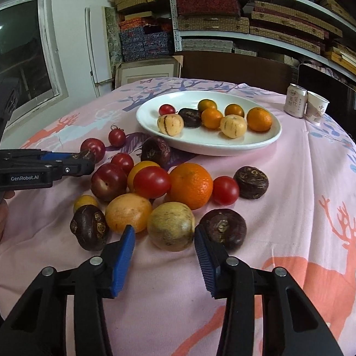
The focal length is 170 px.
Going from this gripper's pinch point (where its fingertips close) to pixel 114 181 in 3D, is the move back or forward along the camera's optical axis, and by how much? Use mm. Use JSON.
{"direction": "forward", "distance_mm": 36}

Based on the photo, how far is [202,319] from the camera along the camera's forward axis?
0.086 m

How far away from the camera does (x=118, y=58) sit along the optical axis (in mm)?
1293

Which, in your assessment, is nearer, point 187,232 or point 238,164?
point 187,232

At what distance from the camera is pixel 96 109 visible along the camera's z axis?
1.354 feet

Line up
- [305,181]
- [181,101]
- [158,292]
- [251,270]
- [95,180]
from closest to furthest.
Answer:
[251,270] → [158,292] → [95,180] → [305,181] → [181,101]

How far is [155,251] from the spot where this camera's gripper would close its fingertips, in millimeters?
22

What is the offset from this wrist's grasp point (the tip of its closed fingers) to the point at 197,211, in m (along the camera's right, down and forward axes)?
(0.028, -0.010, 0.038)

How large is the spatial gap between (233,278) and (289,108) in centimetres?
49.7

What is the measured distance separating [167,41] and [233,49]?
560 mm

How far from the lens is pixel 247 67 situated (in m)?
0.933

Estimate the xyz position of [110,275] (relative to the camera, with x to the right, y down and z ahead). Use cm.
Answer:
(-3.1, 4.6, 6.5)

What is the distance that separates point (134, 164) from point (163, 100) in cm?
19.5

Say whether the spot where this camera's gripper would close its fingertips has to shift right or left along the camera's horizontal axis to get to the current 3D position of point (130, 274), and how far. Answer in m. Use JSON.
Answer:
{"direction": "left", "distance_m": 0.028}

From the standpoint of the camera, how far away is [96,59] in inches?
43.63

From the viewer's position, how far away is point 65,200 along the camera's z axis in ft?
0.582

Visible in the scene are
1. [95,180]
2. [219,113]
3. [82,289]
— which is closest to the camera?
[82,289]

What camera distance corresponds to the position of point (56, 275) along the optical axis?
0.182 ft

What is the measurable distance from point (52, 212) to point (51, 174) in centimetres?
7.6

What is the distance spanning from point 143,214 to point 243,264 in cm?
8.7

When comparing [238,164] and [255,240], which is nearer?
[255,240]

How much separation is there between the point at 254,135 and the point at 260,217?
0.547 ft

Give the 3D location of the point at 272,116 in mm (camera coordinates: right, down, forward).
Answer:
(182, -120, 271)

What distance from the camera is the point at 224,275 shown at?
70 millimetres

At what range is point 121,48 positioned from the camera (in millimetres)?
1254

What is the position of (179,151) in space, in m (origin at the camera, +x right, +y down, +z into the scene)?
(0.002, -0.039, 0.244)

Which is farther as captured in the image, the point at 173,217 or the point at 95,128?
the point at 95,128
